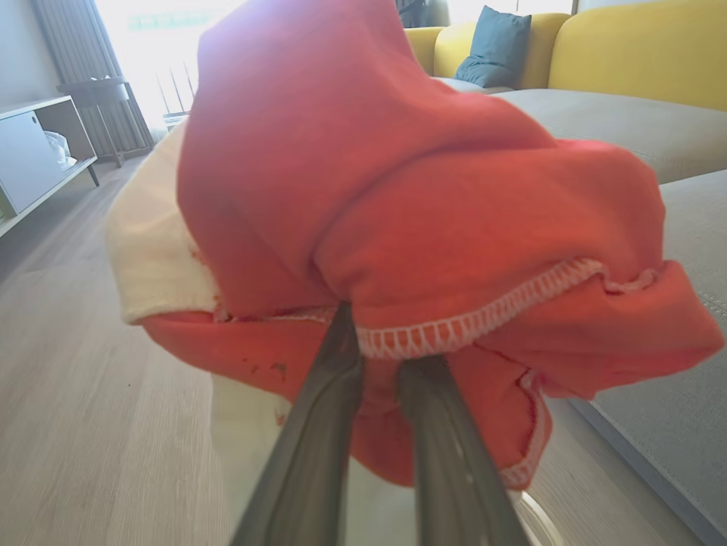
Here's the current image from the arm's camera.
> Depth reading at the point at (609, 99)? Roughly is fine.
1.10 meters
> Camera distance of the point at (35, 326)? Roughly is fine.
1.04 meters
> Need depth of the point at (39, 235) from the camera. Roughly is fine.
1.59 meters
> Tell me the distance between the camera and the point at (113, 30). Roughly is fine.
2.48 meters
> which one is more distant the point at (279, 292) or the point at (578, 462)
the point at (578, 462)
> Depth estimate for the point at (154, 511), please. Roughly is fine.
0.59 meters
